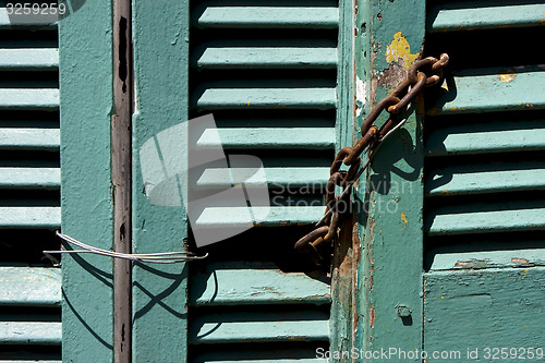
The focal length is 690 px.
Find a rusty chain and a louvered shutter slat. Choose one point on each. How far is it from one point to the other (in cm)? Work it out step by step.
Rusty chain: at (372, 145), depth ≈ 95.0 cm
Louvered shutter slat: at (266, 98), depth ≈ 98.4 cm
Offset across the image ≈ 16.2 cm
Depth offset = 98.4 − 95.0 = 3.4 cm
Straight-line distance = √(offset across the image² + depth offset²) = √(16.2² + 3.4²) = 16.6 cm
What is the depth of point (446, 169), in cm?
98.4
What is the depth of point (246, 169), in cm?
99.1
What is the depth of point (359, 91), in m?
0.97
